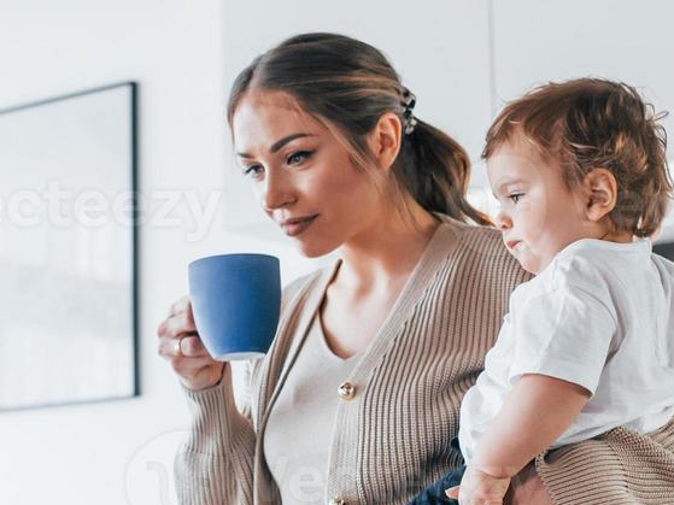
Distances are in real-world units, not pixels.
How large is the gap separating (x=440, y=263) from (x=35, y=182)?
2119mm

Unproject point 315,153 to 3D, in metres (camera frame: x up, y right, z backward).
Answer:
(0.10, -0.02, -1.54)

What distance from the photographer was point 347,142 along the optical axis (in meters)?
1.56

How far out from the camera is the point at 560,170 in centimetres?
142

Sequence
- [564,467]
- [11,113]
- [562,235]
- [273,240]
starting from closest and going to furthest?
[564,467], [562,235], [273,240], [11,113]

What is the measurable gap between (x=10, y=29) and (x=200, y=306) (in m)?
2.40

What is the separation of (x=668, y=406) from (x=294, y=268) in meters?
1.77

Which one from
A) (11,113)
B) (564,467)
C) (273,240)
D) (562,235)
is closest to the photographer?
(564,467)

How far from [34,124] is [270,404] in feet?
6.92

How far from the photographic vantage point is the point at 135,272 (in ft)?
10.7

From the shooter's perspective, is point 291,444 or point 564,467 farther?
point 291,444

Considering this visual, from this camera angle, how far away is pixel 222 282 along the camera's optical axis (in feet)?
4.33

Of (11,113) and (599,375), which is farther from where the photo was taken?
(11,113)

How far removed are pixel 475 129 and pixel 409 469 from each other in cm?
122

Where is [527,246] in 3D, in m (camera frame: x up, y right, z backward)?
(0.01, 0.18, -1.45)

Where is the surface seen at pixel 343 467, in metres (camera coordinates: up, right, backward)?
(-0.19, 0.01, -1.38)

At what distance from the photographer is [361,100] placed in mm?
1568

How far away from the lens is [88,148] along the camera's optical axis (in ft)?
11.1

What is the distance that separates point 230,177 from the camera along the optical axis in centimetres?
282

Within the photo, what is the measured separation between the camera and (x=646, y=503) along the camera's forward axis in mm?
1226

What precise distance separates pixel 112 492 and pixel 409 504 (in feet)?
6.66

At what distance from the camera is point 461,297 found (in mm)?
1458

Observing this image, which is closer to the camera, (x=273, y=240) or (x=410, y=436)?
(x=410, y=436)
